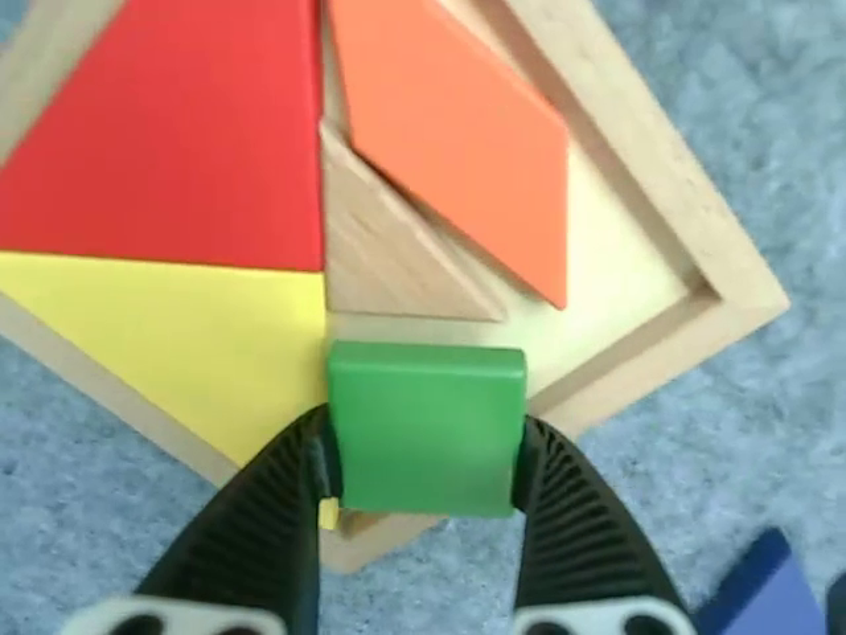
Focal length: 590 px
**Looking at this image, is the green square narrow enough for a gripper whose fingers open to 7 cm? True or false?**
true

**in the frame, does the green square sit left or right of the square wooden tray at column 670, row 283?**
left

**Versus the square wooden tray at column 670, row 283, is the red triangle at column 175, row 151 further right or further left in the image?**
left

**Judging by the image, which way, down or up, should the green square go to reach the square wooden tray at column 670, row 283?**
up

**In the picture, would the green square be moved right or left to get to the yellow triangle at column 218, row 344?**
left

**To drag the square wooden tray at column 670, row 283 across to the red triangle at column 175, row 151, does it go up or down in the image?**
up

